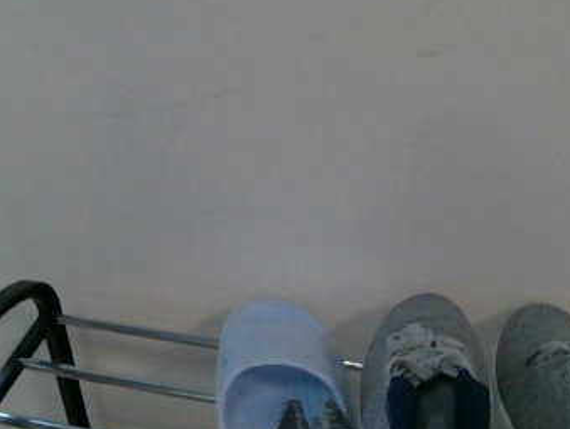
How far apart, point to point, are the slipper at [268, 372] and the point at [10, 279]? About 0.280 m
How far apart, point to point, are the point at [223, 347] and the point at [521, 44]? About 0.296 m
How far apart, point to point, are the point at [174, 328] and the point at [425, 340]? About 0.269 m
How far apart, point to point, are the point at [439, 245] and the point at [174, 281]? About 0.224 m
Along the viewing direction, how far away is the point at [439, 245]? About 0.517 m
